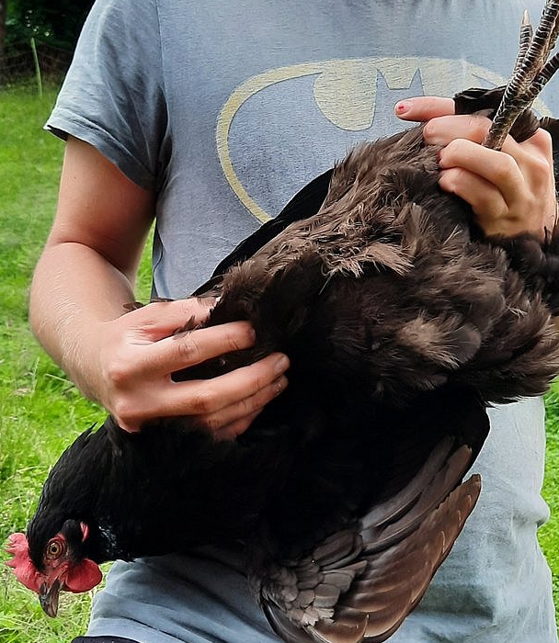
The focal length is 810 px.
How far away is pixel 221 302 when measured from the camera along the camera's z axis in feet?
4.15

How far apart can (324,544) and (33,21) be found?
13.7 m

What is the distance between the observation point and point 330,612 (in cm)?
128

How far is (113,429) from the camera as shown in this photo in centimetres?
143

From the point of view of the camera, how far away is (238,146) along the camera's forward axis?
1.55 m

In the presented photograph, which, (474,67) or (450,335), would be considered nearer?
(450,335)

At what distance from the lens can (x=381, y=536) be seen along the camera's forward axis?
1.33 metres

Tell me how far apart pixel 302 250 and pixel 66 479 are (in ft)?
2.28

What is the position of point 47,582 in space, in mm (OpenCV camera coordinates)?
(-481, 542, 1687)

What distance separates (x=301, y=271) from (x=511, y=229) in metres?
0.33

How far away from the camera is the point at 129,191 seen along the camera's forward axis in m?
1.60

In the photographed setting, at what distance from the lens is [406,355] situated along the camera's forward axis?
1205mm

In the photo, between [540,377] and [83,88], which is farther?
[83,88]

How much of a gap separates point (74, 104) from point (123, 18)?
0.20m

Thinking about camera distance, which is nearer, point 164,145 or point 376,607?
point 376,607

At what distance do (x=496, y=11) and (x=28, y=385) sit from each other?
11.4ft

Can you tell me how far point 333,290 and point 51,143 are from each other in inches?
339

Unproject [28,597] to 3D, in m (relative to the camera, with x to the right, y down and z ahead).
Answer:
(-0.87, 0.96, 2.84)

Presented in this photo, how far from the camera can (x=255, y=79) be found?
155 cm

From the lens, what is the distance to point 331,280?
1231 millimetres

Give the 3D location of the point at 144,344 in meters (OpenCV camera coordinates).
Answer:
(-0.19, 0.03, 1.17)
